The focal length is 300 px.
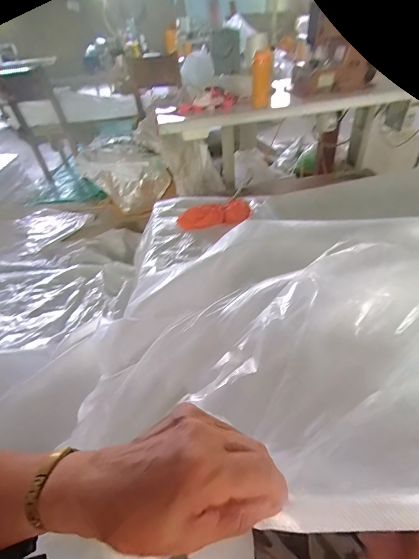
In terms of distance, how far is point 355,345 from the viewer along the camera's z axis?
29.2cm

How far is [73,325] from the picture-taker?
1.332 meters

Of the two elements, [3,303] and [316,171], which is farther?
[316,171]

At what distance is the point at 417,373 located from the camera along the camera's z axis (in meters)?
0.259

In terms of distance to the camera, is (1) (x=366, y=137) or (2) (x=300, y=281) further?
(1) (x=366, y=137)

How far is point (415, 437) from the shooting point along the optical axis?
0.785ft

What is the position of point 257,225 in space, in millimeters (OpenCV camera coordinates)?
(79, -89, 486)

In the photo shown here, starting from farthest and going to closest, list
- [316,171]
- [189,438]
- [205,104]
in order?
[316,171] > [205,104] > [189,438]

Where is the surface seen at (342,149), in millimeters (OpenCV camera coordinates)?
(864, -840, 1919)

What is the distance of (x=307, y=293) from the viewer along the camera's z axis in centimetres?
31.4

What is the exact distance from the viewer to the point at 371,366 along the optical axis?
28.6 centimetres

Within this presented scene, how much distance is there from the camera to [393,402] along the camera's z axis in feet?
0.832

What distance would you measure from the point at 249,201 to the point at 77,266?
104.5cm

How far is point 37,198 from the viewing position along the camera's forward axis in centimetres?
242.3

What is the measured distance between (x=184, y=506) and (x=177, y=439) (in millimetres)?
31

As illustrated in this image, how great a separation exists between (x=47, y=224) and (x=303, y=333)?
7.236 ft

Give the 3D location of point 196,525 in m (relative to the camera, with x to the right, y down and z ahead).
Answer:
(-0.007, 0.135, 0.164)

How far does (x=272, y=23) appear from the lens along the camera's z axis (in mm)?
1505

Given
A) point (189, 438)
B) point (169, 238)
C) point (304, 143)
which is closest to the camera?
point (189, 438)

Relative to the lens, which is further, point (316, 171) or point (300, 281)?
point (316, 171)

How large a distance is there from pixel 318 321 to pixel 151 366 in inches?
11.34

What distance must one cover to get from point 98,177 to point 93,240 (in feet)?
1.319

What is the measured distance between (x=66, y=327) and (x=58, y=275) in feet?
1.452
